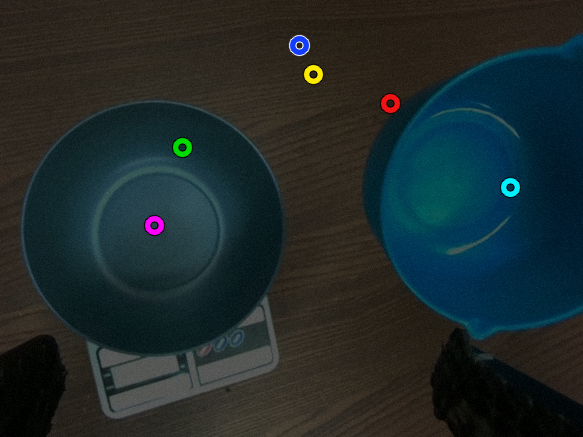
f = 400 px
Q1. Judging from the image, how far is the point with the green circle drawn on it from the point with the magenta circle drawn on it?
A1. 66 millimeters

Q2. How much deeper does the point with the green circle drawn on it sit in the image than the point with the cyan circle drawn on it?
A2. 133 millimeters

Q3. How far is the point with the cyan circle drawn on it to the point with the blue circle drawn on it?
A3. 305 millimeters

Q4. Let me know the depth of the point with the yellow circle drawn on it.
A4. 413 millimeters

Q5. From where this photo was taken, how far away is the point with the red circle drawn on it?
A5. 439 millimeters

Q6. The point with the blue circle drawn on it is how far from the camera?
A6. 411 millimeters

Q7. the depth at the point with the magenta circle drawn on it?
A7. 309 millimeters

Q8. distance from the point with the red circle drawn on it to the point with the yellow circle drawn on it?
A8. 91 millimeters

